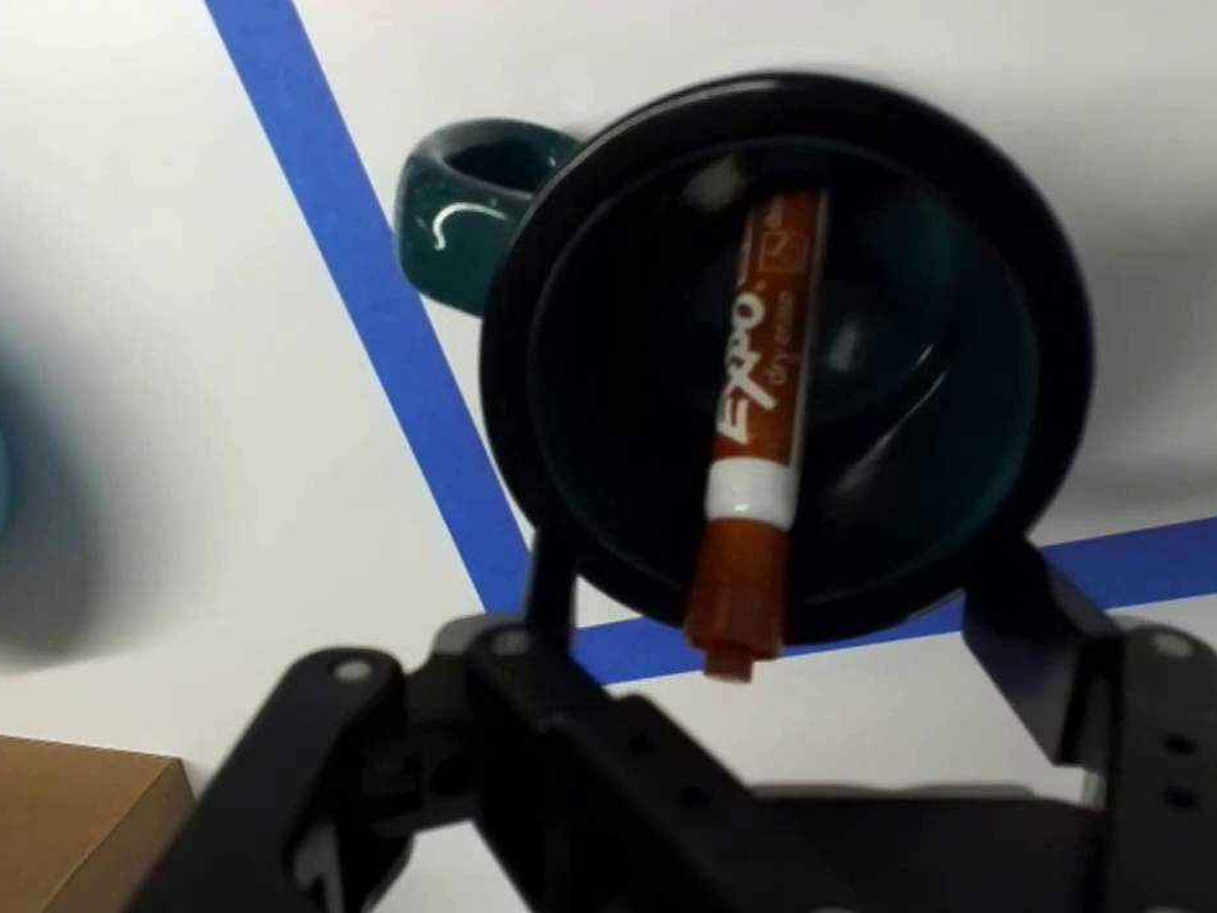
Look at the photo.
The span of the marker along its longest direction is 4 in.
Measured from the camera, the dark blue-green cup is 6 in away.
